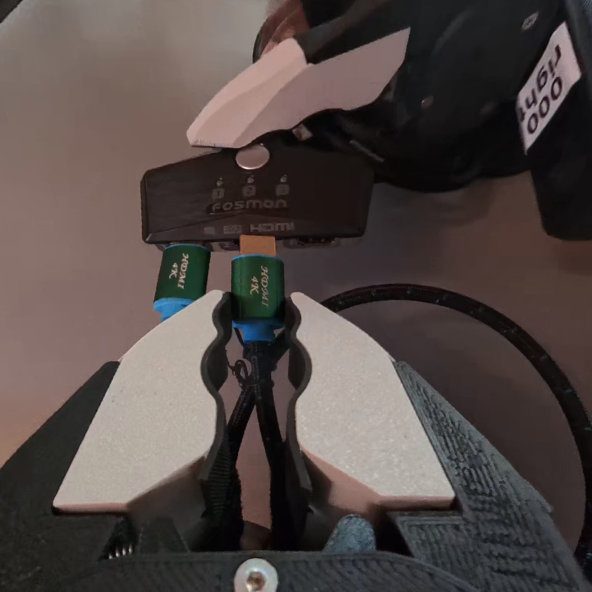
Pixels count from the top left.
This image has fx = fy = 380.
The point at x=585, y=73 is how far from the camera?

15.2 cm

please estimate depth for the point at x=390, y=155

20.3 cm

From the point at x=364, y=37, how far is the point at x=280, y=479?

16.4 cm

